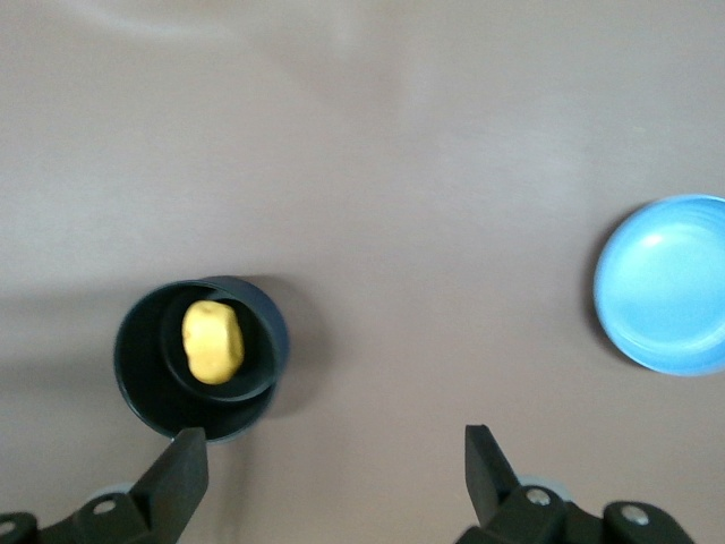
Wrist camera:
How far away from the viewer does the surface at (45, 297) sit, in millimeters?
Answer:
522
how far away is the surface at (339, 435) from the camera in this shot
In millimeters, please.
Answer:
533
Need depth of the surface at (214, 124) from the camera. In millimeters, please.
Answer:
493
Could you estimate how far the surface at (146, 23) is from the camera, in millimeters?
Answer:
481
